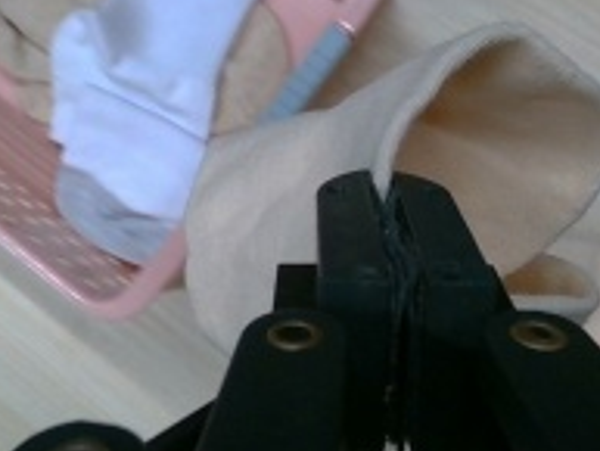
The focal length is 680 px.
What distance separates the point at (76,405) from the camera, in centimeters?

Looks like 34 centimeters.

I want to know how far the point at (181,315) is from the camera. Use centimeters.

Maybe 34 centimeters.

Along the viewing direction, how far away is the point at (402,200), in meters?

Around 0.10 meters.

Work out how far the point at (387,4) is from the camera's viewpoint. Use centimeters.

Maybe 34 centimeters.

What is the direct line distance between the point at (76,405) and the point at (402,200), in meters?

About 0.29 meters apart.

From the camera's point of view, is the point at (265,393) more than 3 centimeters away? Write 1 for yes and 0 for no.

1

